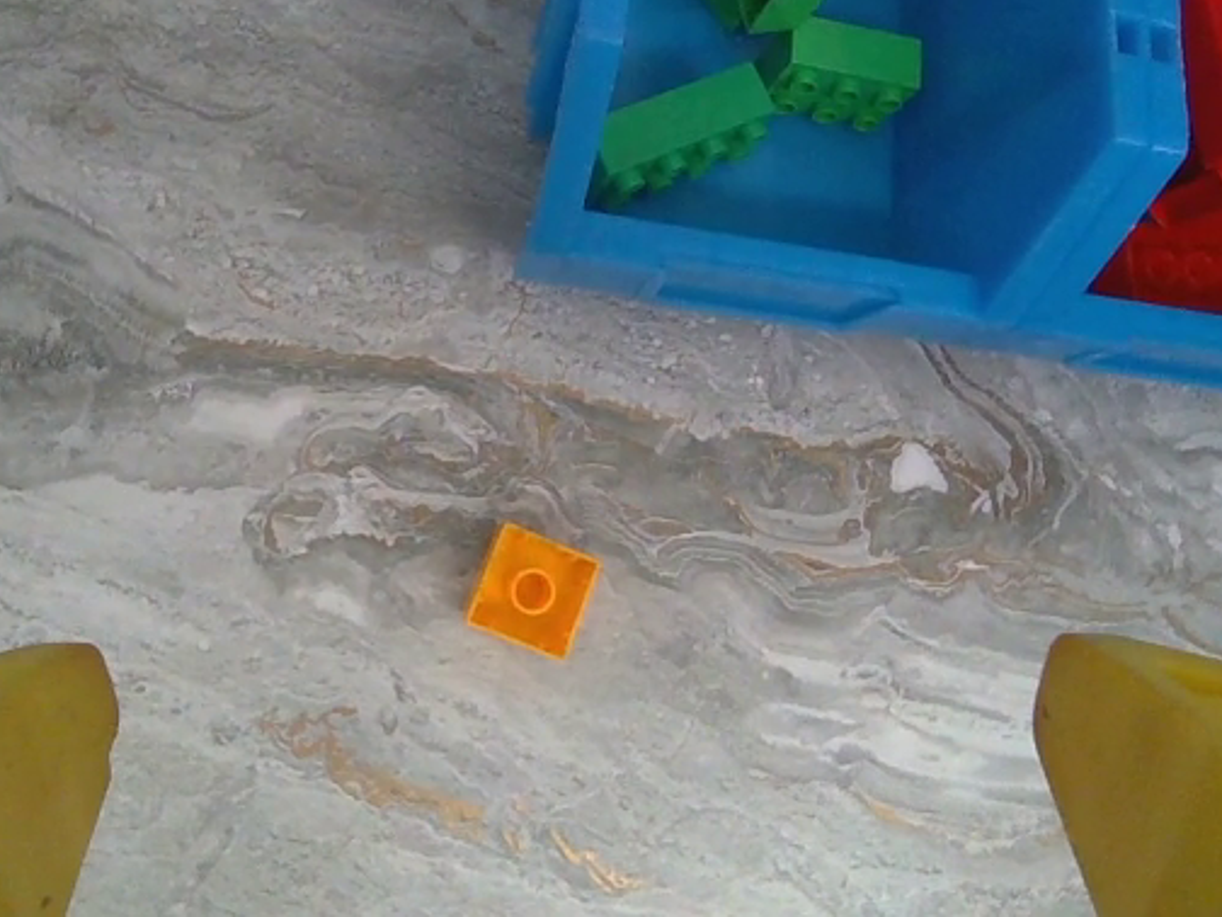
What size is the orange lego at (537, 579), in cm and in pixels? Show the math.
Physical size ≈ 3.1 cm
Endpoints: (513, 642), (552, 542)
Apparent size = √((552 - 513)² + (642 - 542)²) = 107 px
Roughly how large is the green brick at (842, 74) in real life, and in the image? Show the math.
Physical size ≈ 5.5 cm
Endpoints: (761, 58), (918, 90)
Apparent size = √((918 - 761)² + (90 - 58)²) = 160 px
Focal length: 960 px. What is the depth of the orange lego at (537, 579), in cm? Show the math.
Distance = focal length · physical size / apparent size = 960 · 3.1 / 107 = 27.8 cm
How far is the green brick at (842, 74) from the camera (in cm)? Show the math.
Distance = focal length · physical size / apparent size = 960 · 5.5 / 160 = 33.0 cm
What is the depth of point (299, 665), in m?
0.285
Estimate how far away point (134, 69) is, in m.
0.315
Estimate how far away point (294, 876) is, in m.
0.272
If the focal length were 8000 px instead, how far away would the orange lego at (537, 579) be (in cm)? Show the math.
Distance = focal length · physical size / apparent size = 8000 · 3.1 / 107 = 231.8 cm
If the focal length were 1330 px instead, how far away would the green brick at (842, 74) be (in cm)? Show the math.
Distance = focal length · physical size / apparent size = 1330 · 5.5 / 160 = 45.7 cm
